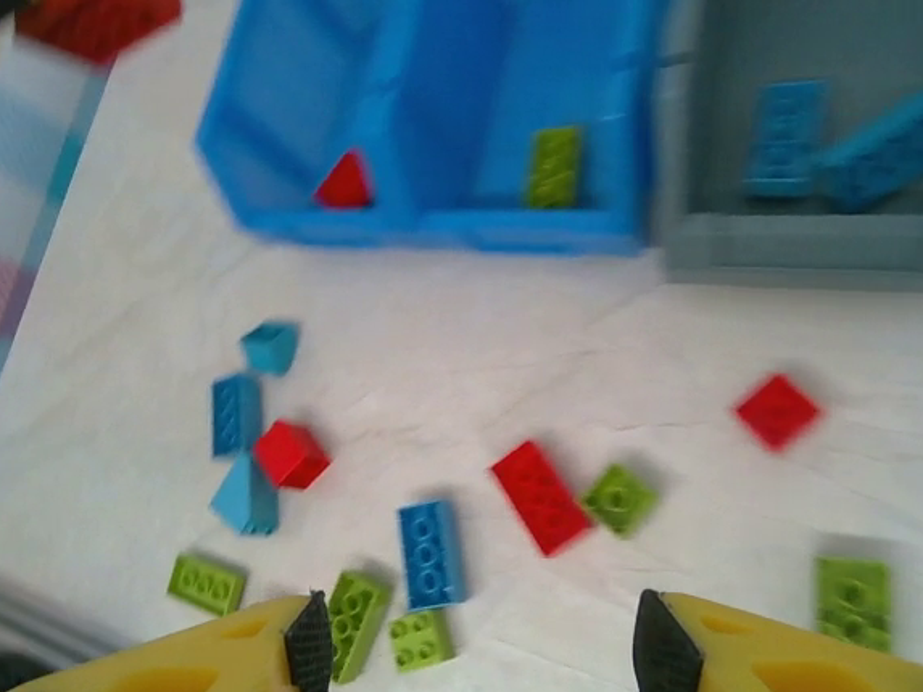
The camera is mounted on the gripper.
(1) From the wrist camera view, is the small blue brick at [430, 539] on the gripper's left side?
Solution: Yes
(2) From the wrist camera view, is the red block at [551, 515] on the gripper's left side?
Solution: No
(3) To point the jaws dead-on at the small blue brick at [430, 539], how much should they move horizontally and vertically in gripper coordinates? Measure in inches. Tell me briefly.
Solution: It's 1.1 in left and 7.4 in down.
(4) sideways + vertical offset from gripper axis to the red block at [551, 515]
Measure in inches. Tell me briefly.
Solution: It's 1.7 in right and 6.1 in down.
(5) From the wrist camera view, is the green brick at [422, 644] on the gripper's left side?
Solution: Yes
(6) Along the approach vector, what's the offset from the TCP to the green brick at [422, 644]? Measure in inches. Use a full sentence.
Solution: Only counting the approach direction, the green brick at [422, 644] is forward of the fingertip plane by 8.0 in.
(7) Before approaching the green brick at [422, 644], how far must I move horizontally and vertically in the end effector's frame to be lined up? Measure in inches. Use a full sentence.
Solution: It's 1.2 in left and 9.1 in down in the gripper's frame.
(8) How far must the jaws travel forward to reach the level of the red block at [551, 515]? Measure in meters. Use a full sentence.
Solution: In the pointing direction, the distance still to close between the jaws and the red block at [551, 515] is 0.228 m.
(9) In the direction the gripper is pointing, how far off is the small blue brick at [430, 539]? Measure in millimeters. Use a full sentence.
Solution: Counting only the direction the gripper points, the small blue brick at [430, 539] is ahead of the jaw tips by 246 mm.
